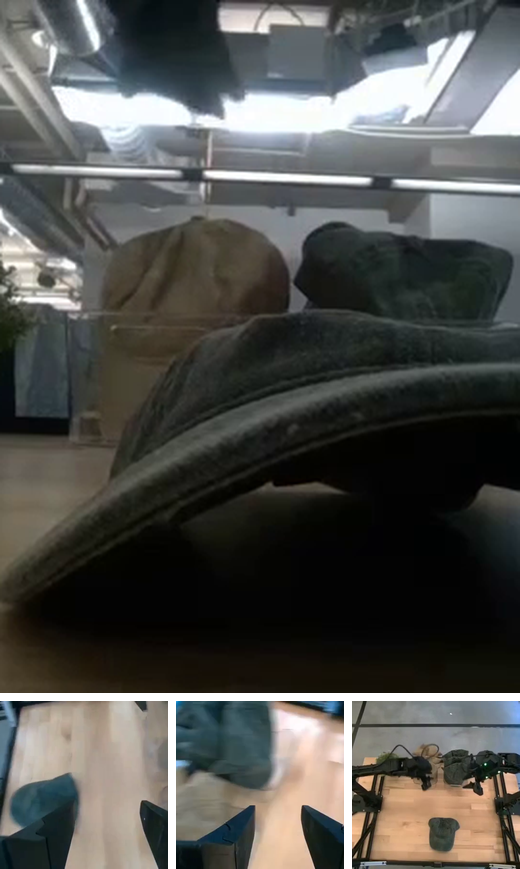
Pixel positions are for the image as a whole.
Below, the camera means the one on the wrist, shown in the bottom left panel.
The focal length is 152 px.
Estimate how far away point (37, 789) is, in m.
0.45
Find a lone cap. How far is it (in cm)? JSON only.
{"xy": [46, 798], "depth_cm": 44.4}
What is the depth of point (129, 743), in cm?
51.4
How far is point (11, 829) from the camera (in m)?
0.48
